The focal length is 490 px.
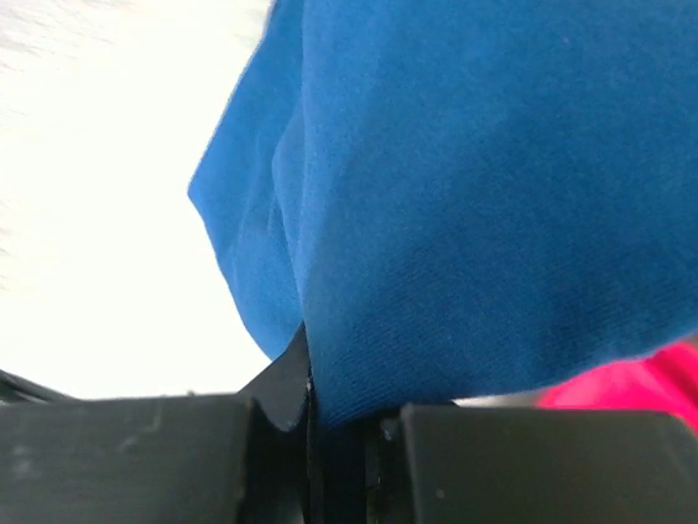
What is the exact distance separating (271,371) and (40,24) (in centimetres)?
28.5

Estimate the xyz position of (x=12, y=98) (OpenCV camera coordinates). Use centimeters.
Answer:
(-20.7, -10.1, 30.0)

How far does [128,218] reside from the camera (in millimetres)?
318

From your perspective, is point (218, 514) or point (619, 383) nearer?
point (218, 514)

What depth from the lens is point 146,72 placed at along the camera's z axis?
27.1 centimetres

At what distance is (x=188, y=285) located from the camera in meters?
0.33

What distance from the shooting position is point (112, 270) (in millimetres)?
341

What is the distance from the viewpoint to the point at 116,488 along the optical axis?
0.03 meters

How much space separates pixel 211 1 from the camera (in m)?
0.25

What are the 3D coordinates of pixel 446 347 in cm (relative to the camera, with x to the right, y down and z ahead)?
(1.8, 1.6, 9.2)

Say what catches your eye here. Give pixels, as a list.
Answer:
- blue fabric (493, 192)

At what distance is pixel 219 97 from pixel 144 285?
5.81 inches

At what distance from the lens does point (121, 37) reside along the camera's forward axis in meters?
0.27

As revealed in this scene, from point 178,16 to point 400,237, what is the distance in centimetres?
22.0

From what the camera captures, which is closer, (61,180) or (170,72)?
(170,72)

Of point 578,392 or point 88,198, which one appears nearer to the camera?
point 578,392

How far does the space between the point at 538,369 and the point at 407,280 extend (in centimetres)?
3.1

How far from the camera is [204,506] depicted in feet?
0.11
